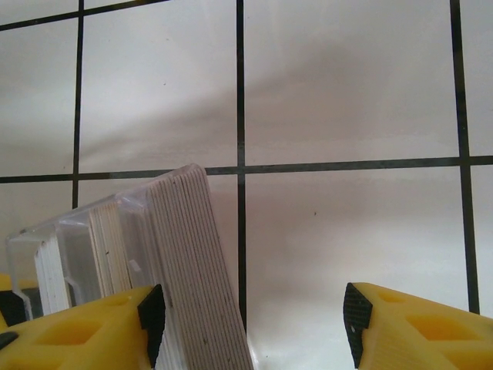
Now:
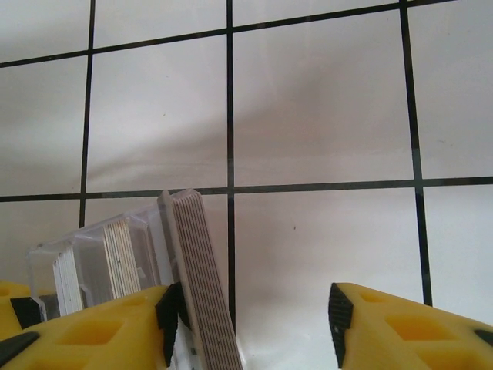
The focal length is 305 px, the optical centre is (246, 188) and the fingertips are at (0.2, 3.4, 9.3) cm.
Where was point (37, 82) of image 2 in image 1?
[20, 49]
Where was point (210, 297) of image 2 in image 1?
[215, 293]
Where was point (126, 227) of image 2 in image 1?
[116, 212]
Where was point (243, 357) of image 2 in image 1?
[254, 358]
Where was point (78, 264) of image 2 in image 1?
[63, 255]
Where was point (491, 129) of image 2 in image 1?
out of view
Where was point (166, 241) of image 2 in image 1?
[163, 228]
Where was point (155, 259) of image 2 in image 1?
[153, 249]
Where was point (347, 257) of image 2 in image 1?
[378, 246]
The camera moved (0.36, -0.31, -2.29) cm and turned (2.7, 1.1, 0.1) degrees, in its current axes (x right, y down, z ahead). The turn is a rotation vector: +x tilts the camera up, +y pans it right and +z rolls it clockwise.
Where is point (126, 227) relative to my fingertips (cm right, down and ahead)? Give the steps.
In image 1: (116, 212)
Lens distortion: small
Corrected for the turn = (116, 212) rotated by (-2.7, -1.1, -0.1) degrees = (108, 227)
Parallax in x = 108 − 126 = -18 px
Pixels from centre = 108 − 246 = -138 px
Depth = (focal length × move right − pixels from centre × move ahead) / parallax = (305 × 0.36 − (-138) × (-2.29)) / (-18) = (109.8 − 316.02) / (-18) = -206.22 / (-18) = 11.5 cm
Right of the camera = (x − centre x) × depth / focal length = (126 − 246) × 11.5 / 305 = -4.5 cm
Down from the camera = (y − centre y) × depth / focal length = (227 − 188) × 11.5 / 305 = 1.5 cm
Offset = (right, down, depth) − fingertips = (-4.5, 1.5, 11.5) − (0.2, 3.4, 9.3) = (-4.7, -1.9, 2.2) cm
Would closing now pinch that exact spot? no
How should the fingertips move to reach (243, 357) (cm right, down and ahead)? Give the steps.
In image 1: (254, 358)
Lens distortion: small
Corrected for the turn = (254, 358) rotated by (-2.7, -1.1, -0.1) degrees = (249, 377)
Parallax in y = 377 − 357 = 20 px
Pixels from centre = 377 − 188 = 189 px
Depth = (focal length × move down − pixels from centre × move ahead) / parallax = (305 × (-0.31) − 189 × (-2.29)) / 20 = (-94.55 − (-432.81)) / 20 = 338.26 / 20 = 16.9 cm
Right of the camera = (x − centre x) × depth / focal length = (243 − 246) × 16.9 / 305 = -0.2 cm
Down from the camera = (y − centre y) × depth / focal length = (357 − 188) × 16.9 / 305 = 9.4 cm
Offset = (right, down, depth) − fingertips = (-0.2, 9.4, 16.9) − (0.2, 3.4, 9.3) = (-0.4, 6.0, 7.6) cm
Would closing now pinch that exact spot? no
